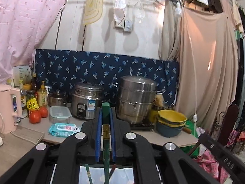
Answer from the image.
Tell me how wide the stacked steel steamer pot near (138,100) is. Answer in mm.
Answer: 246 millimeters.
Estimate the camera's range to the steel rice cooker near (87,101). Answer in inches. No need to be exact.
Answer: 35 inches.
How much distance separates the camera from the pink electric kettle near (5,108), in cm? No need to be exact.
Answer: 49 centimeters.
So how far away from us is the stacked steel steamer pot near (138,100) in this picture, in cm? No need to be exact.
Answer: 83 centimeters.
